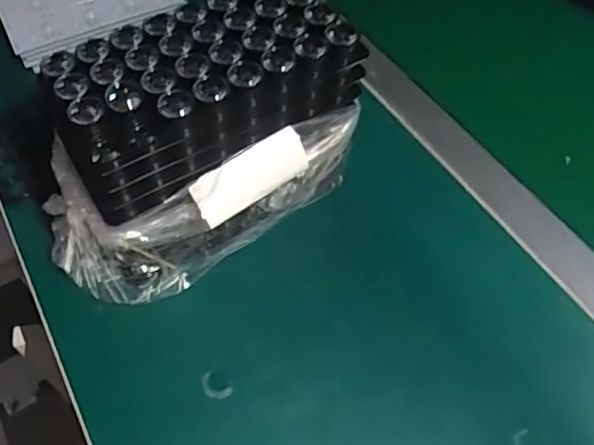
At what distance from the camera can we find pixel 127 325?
408 mm

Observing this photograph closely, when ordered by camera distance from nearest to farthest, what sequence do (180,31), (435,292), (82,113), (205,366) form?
(82,113)
(180,31)
(205,366)
(435,292)

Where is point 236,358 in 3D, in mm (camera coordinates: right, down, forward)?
(-44, 96, 403)

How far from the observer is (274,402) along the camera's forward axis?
38.7cm

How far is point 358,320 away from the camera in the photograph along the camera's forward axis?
0.42 meters

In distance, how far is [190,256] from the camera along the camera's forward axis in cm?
42.5

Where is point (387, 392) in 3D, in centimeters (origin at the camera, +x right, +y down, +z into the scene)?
(5.8, 11.3, 39.5)

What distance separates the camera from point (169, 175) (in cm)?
34.8

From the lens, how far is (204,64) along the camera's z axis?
1.134 ft

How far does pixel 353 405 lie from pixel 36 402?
30.99 inches

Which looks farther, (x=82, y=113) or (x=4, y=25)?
(x=4, y=25)

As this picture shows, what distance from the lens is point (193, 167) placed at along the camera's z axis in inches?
14.03

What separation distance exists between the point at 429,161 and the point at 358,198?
69mm

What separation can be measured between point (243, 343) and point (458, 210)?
0.20 metres

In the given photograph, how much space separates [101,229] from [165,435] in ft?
0.46

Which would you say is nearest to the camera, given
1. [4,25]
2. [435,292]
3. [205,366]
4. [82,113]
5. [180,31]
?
[82,113]

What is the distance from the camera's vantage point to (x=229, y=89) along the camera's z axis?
33.3cm

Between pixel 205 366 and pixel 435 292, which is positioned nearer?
pixel 205 366

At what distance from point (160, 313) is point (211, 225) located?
0.09m

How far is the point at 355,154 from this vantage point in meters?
0.48

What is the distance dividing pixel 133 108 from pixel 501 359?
0.30 metres

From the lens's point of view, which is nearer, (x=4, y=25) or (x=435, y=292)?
(x=435, y=292)

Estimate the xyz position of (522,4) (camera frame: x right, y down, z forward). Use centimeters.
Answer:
(24.0, -23.7, 65.4)
